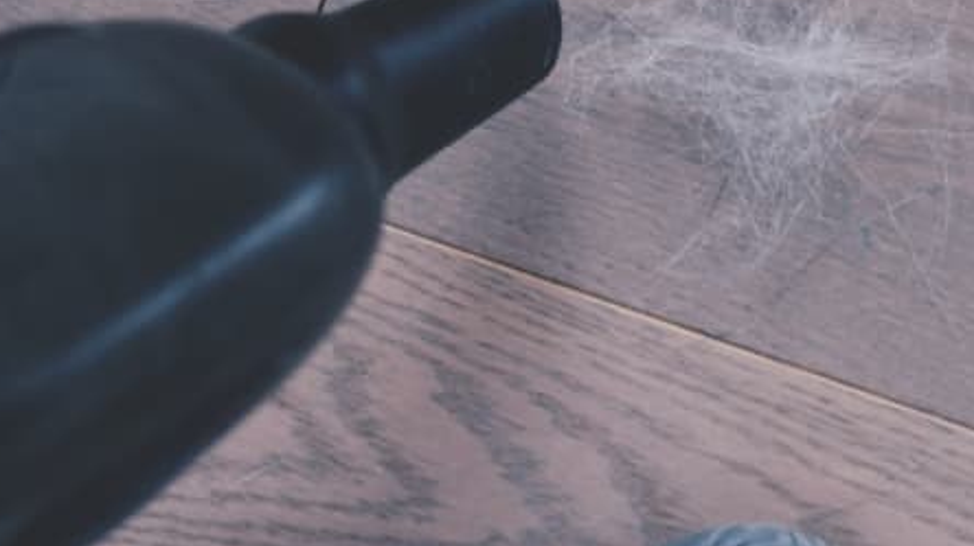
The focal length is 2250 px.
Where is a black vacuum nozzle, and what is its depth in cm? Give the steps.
Location: (428, 51)
Opposite edges: (255, 42), (562, 20)
Size in the image = sqrt((562 - 255)^2 + (42 - 20)^2) = 308 px
True size: about 5.9 cm
Distance from the camera = focal length * true size / size in the image = 2250 * 5.9 / 308 = 43.1 cm
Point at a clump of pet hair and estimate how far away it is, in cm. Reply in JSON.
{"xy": [757, 44], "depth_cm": 54.1}
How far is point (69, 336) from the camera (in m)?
0.325
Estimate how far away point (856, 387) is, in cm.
54.2
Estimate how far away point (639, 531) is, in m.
0.548
